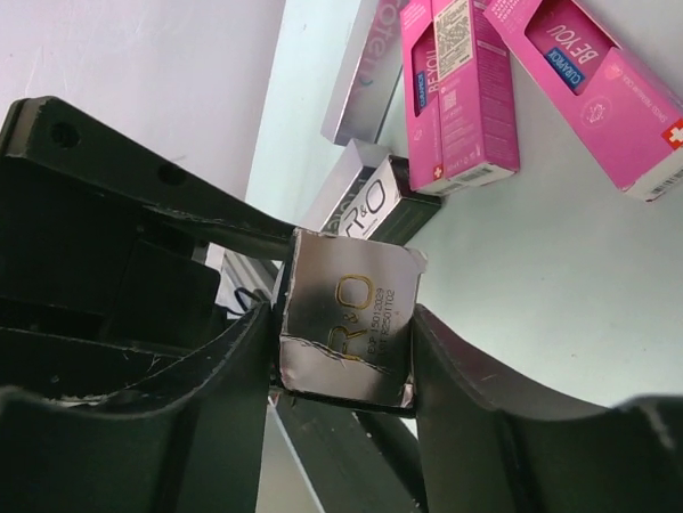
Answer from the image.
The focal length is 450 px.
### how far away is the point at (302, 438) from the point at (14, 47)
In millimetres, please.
Roughly 644 mm.

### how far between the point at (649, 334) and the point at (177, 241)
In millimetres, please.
Looks like 226 mm.

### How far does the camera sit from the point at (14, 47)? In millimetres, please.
About 606 mm from the camera.

